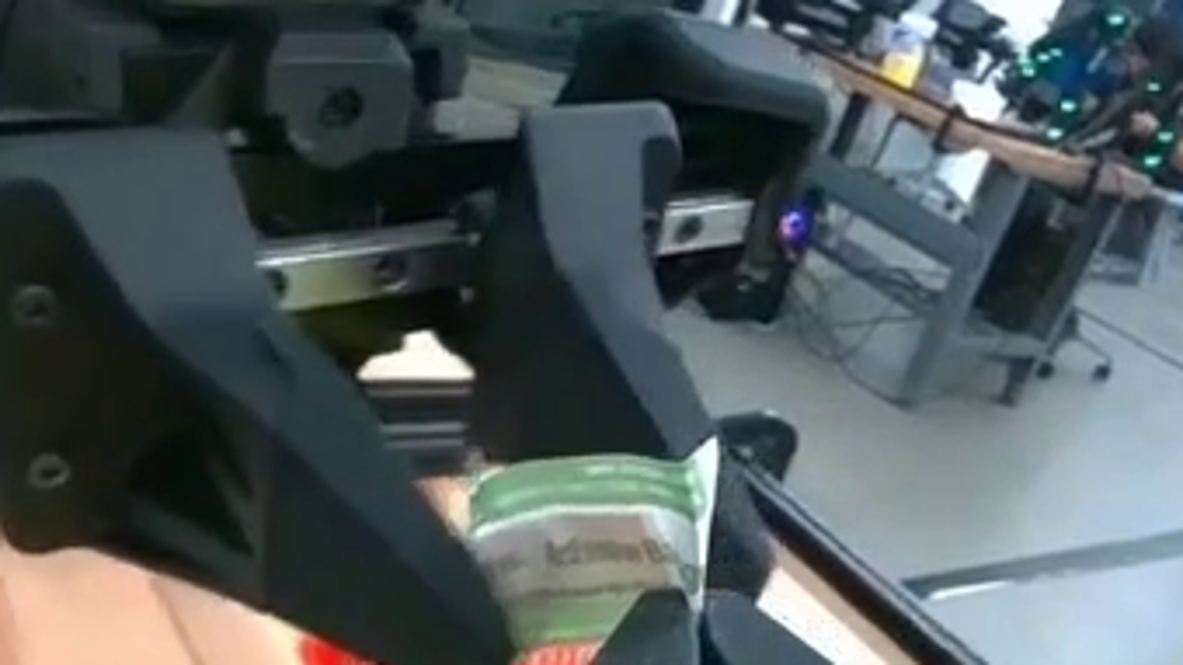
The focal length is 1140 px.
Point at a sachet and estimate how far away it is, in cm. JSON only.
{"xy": [589, 530], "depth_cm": 10.9}
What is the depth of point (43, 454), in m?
0.139
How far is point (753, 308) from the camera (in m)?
3.778
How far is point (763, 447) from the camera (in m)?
0.727
